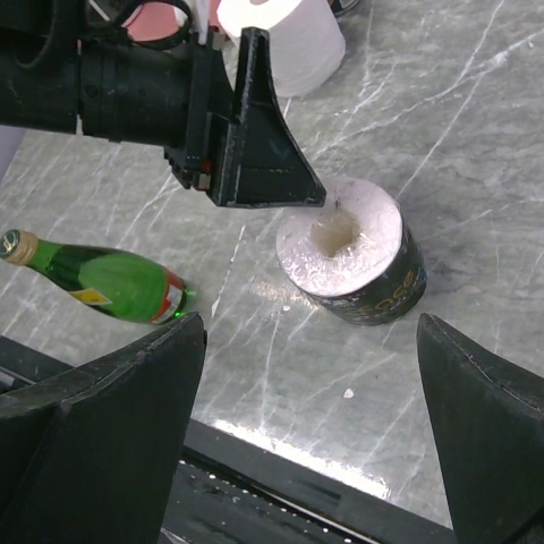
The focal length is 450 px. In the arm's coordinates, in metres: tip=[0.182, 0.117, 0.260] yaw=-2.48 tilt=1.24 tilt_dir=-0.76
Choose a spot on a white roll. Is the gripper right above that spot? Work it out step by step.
White roll: at (307, 39)
Spot straight below the gripper: (440, 386)
Gap right in the image ≈ -0.099 m
Gap up in the image ≈ 0.357 m
Image right, in the arm's axes = (cos(yaw), sin(yaw)) = (cos(-2.48), sin(-2.48)) = (-0.789, -0.614)
Image up, in the arm's axes = (-sin(yaw), cos(yaw)) = (0.614, -0.789)
Move = gap right × image right + gap up × image up = -0.099 × (-0.789, -0.614) + 0.357 × (0.614, -0.789) = (0.297, -0.221) m
New position = tip + move = (0.182, 0.117) + (0.297, -0.221) = (0.479, -0.104) m
Distance to move = √(0.297² + (-0.221)²) = 0.370 m
Lined up (within 0.02 m)? 0.370 ≥ 0.02, so no
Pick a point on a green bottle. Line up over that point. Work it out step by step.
Green bottle: at (120, 283)
Spot straight below the gripper: (440, 386)
Gap right in the image ≈ -0.273 m
Gap up in the image ≈ 0.094 m
Image right, in the arm's axes = (cos(yaw), sin(yaw)) = (cos(-2.48), sin(-2.48)) = (-0.789, -0.614)
Image up, in the arm's axes = (-sin(yaw), cos(yaw)) = (0.614, -0.789)
Move = gap right × image right + gap up × image up = -0.273 × (-0.789, -0.614) + 0.094 × (0.614, -0.789) = (0.273, 0.093) m
New position = tip + move = (0.182, 0.117) + (0.273, 0.093) = (0.455, 0.210) m
Distance to move = √(0.273² + 0.093²) = 0.288 m
Lined up to begin with (within 0.02 m)? 0.288 ≥ 0.02, so no
